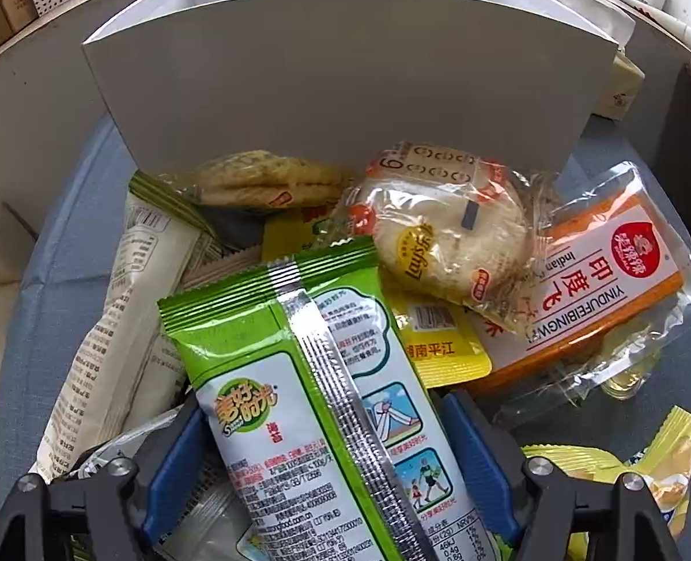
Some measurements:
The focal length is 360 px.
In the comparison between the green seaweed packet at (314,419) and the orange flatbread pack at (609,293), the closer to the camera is the green seaweed packet.
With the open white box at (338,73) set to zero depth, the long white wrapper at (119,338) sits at -38 mm.
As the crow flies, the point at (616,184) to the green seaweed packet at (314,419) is 173 mm.
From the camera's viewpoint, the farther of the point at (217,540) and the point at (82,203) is the point at (82,203).
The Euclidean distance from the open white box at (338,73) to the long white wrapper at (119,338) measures 152 mm.
